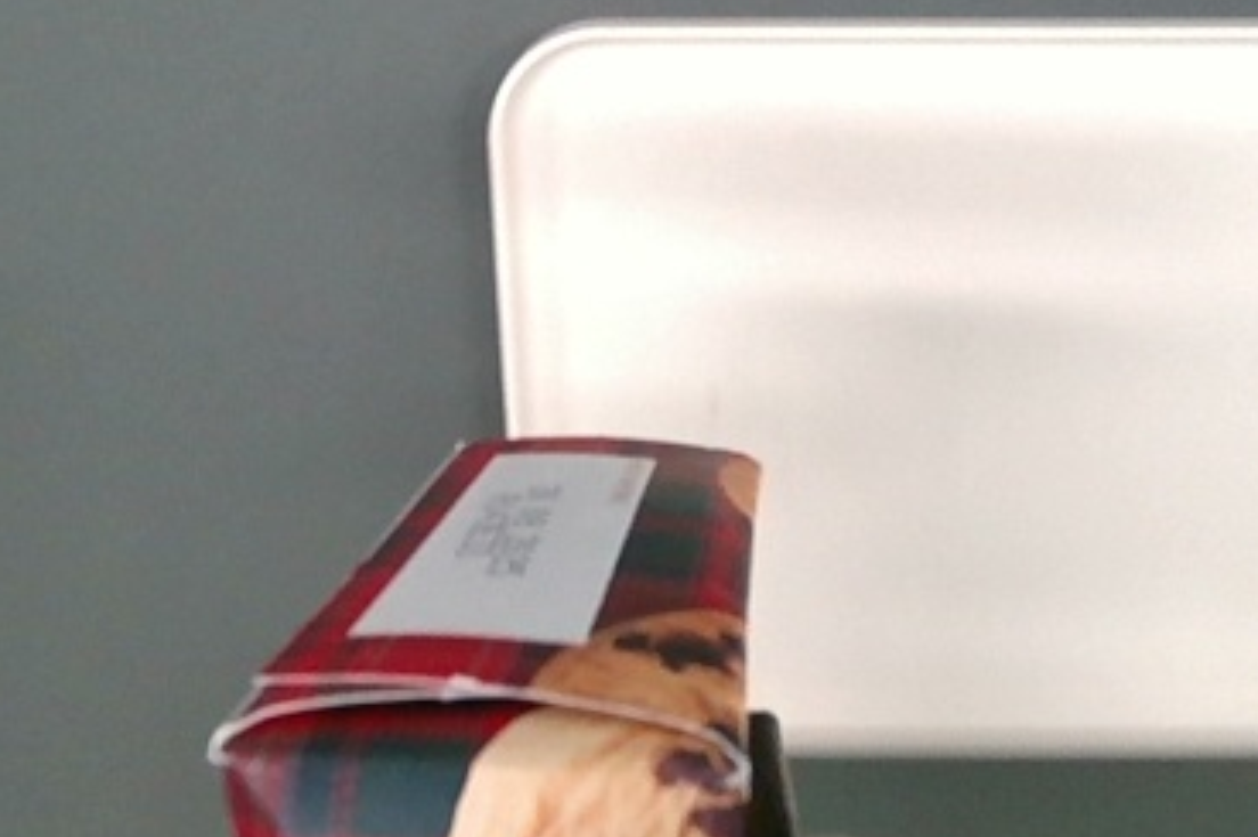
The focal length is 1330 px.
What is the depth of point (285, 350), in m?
0.450
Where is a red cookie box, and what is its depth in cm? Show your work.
Location: (490, 773)
Opposite edges: (225, 779), (741, 797)
Size in the image = √((741 - 225)² + (797 - 779)²) = 516 px
Actual size ≈ 3.8 cm
Depth = focal length · actual size / size in the image = 1330 · 3.8 / 516 = 9.8 cm
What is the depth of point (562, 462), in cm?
15.3
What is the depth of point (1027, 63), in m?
0.399
